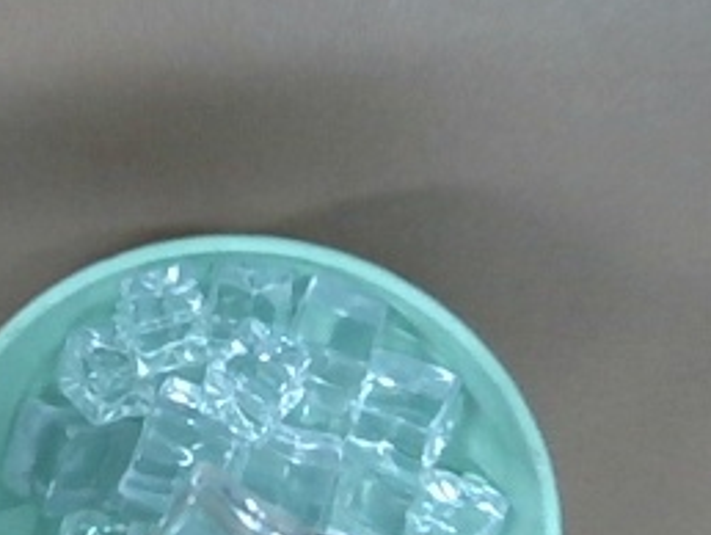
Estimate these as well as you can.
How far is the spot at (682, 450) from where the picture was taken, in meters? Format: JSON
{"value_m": 0.282}

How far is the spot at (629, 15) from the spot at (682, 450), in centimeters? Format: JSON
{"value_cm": 11.2}

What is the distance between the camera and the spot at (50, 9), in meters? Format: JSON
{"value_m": 0.251}

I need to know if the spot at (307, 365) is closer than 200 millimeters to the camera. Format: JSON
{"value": false}

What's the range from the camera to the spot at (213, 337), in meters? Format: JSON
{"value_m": 0.239}

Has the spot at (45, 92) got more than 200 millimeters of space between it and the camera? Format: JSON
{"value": true}

